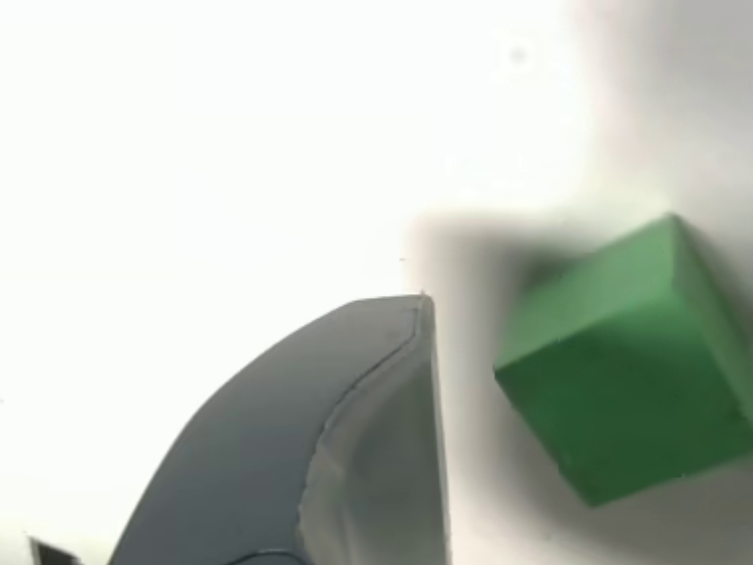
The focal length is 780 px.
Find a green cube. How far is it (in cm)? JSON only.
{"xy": [632, 359], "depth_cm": 14.7}
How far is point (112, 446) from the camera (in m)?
0.26
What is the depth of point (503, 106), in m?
0.17
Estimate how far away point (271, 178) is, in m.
0.19
